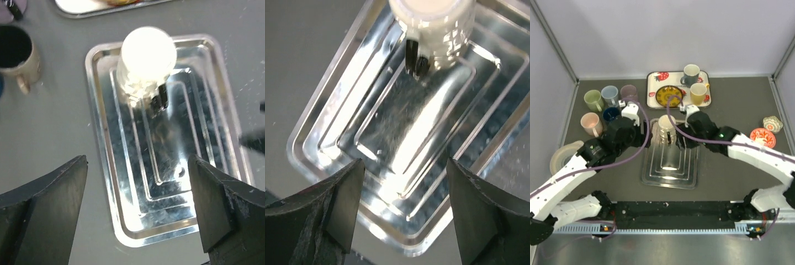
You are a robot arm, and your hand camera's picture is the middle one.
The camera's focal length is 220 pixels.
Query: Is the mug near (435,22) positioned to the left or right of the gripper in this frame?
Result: Right.
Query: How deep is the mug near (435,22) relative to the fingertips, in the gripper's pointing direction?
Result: 12.1 cm.
